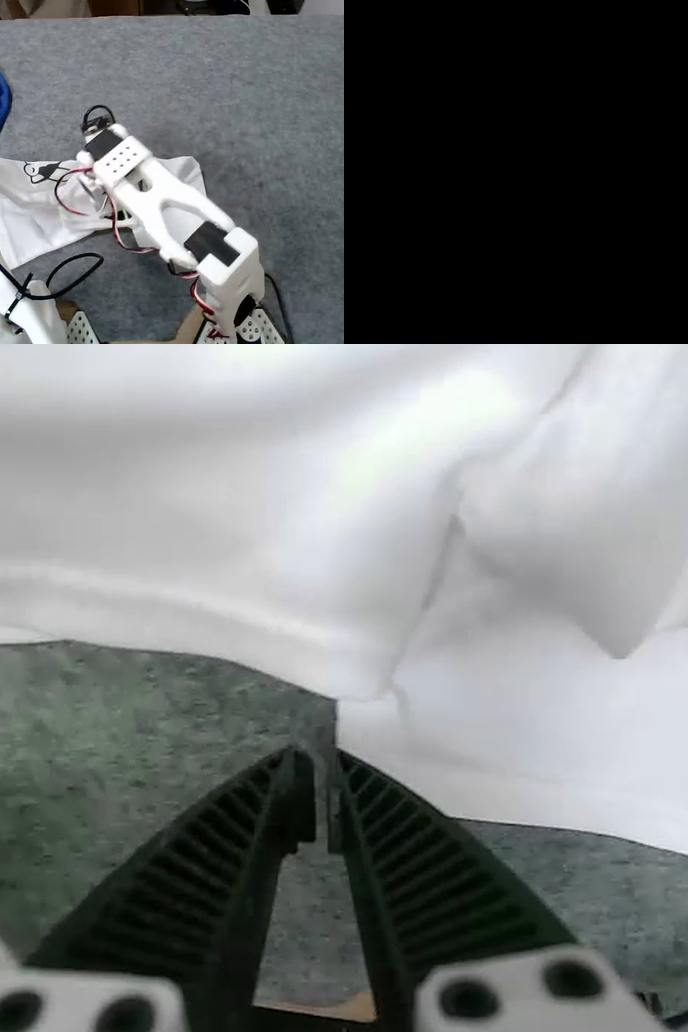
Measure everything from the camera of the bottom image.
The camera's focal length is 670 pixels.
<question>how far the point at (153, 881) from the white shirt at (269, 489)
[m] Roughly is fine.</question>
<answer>0.08m</answer>
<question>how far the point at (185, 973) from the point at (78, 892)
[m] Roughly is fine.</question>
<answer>0.14m</answer>
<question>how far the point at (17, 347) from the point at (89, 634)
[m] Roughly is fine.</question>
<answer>0.06m</answer>
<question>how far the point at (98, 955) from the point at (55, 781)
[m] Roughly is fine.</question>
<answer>0.11m</answer>
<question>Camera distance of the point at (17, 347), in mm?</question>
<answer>119mm</answer>
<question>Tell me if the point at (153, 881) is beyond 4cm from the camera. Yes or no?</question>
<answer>yes</answer>
